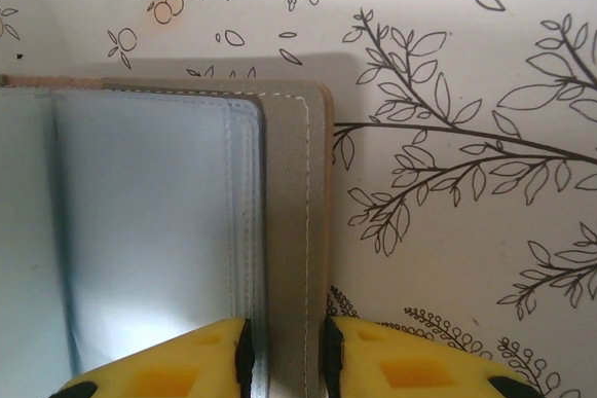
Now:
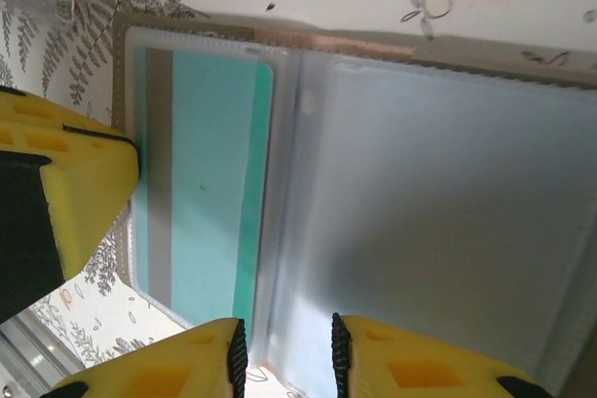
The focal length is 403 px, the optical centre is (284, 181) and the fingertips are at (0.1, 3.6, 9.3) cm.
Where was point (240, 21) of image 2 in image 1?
[0, 70]
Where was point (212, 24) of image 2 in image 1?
out of view
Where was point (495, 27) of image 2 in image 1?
[166, 53]
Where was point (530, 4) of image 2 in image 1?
[182, 33]
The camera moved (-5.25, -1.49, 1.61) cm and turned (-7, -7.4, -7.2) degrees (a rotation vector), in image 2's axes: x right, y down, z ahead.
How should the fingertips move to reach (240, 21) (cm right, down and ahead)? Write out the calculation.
Same point in image 1: (0, 70)
Lens distortion: small
With the camera's turn undone = (0, 70) rotated by (7, 7.4, 7.2) degrees = (79, -5)
Disparity in x = 79 - 240 = -161 px
Pixels from centre = 79 - 284 = -205 px
Depth = (focal length × move right - pixels from centre × move ahead) / disparity = (403 × (-5.25) - (-205) × 1.61) / (-161) = (-2115.75 - (-330.05)) / (-161) = -1785.7 / (-161) = 11.1 cm
Right of the camera = (x - centre x) × depth / focal length = (240 - 284) × 11.1 / 403 = -1.2 cm
Down from the camera = (y - centre y) × depth / focal length = (21 - 181) × 11.1 / 403 = -4.4 cm
From the fingertips = (right, down, depth) - fingertips = (-1.2, -4.4, 11.1) - (0.1, 3.6, 9.3) = (-1.3, -8.0, 1.8) cm
If I closed now, would that point be between the fingertips? no
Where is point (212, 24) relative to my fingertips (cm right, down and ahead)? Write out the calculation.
Same point in image 1: out of view, so can't triangulate
Depth ≈ 11.4 cm
Right of the camera = (x - centre x) × depth / focal length = (212 - 284) × 11.4 / 403 = -2.0 cm
Down from the camera = (y - centre y) × depth / focal length = (24 - 181) × 11.4 / 403 = -4.4 cm
From the fingertips = (right, down, depth) - fingertips = (-2.0, -4.4, 11.4) - (0.1, 3.6, 9.3) = (-2.1, -8.0, 2.1) cm
If I closed now, would that point be between the fingertips? no
